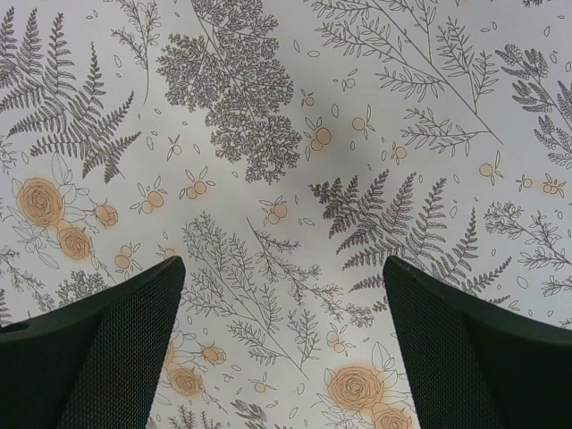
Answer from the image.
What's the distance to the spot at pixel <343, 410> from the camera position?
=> 28.1 centimetres.
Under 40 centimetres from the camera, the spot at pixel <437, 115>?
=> Yep.
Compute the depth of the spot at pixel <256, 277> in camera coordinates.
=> 26.5 centimetres.
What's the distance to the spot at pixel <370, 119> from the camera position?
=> 23.0 centimetres.
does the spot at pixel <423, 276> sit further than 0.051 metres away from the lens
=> Yep.
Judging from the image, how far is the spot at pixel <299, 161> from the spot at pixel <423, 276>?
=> 14.2 centimetres.
